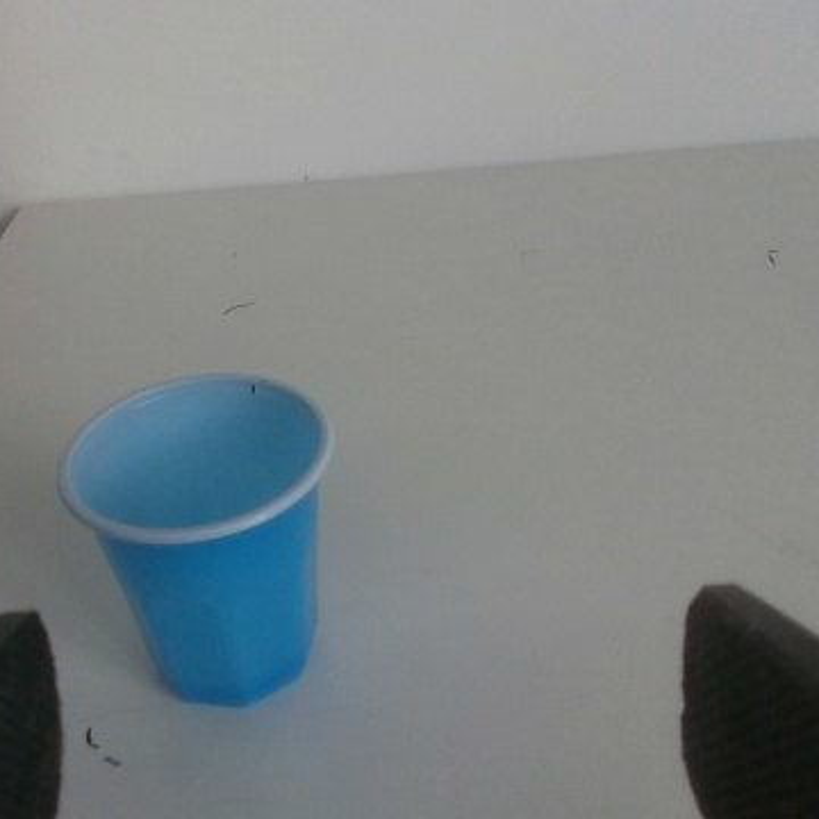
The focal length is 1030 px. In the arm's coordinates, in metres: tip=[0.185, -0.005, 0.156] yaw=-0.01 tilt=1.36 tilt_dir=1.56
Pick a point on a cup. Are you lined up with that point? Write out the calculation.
Cup: pixel (192, 469)
Where the gripper would land if it went straight down: below the image
Offset right in the image: about -0.055 m
Offset up in the image: about 0.179 m
Image right, in the arm's axes = (cos(yaw), sin(yaw)) = (cos(-0.01), sin(-0.01)) = (1.000, -0.010)
Image up, in the arm's axes = (-sin(yaw), cos(yaw)) = (0.010, 1.000)
Move = offset right * image right + offset up * image up = -0.055 * (1.000, -0.010) + 0.179 * (0.010, 1.000) = (-0.053, 0.180) m
New position = tip + move = (0.185, -0.005) + (-0.053, 0.180) = (0.132, 0.175) m
Length of the move = sqrt((-0.053)^2 + 0.180^2) = 0.188 m
Lined up (within 0.02 m)? 0.188 >= 0.02, so no
